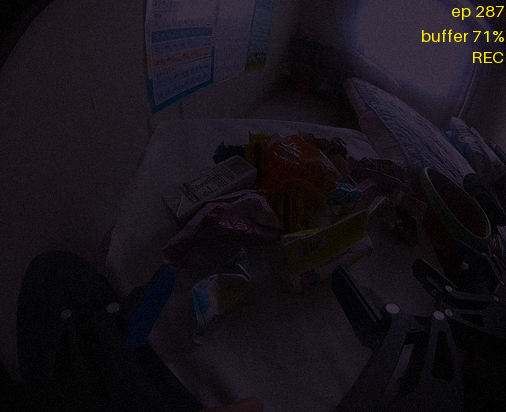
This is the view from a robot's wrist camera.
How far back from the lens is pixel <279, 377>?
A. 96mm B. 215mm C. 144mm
C
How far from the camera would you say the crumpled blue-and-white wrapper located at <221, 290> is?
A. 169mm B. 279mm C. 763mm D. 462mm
A
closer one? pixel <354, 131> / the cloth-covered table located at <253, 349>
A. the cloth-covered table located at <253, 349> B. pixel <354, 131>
A
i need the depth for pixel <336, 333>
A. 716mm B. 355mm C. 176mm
C
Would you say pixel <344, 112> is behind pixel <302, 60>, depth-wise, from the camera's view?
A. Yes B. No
B
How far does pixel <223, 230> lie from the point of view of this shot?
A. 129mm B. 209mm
B
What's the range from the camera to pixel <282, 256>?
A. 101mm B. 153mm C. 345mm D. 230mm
D
